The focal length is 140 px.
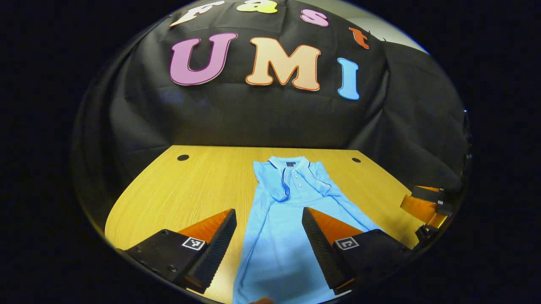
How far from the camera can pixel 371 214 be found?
0.265 m

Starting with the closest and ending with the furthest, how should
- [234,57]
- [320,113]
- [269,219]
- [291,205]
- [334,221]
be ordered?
[334,221]
[269,219]
[291,205]
[234,57]
[320,113]

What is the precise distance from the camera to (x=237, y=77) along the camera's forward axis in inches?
17.74

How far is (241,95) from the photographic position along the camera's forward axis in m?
0.492

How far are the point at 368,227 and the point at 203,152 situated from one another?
64.9cm

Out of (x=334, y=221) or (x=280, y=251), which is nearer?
(x=334, y=221)

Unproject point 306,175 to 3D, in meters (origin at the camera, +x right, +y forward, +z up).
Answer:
(0.119, 0.423, -0.081)

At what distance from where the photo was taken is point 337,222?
0.097 meters

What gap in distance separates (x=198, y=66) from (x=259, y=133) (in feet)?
1.483

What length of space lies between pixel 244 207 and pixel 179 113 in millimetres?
511

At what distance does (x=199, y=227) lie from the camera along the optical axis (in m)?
0.087

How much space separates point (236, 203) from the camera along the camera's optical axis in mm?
307

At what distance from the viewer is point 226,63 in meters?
0.411

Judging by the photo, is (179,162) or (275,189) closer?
(275,189)

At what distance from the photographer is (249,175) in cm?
42.0

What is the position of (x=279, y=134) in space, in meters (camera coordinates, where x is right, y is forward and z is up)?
(0.043, 0.610, 0.103)

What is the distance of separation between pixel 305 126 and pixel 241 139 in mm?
303

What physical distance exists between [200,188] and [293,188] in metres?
0.267

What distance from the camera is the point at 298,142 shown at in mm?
650

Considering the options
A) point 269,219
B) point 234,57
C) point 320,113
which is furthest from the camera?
point 320,113

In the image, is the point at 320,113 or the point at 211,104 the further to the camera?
the point at 320,113

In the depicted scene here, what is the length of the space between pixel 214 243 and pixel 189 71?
0.633m

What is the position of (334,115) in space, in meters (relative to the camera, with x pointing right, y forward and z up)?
(0.322, 0.602, 0.217)
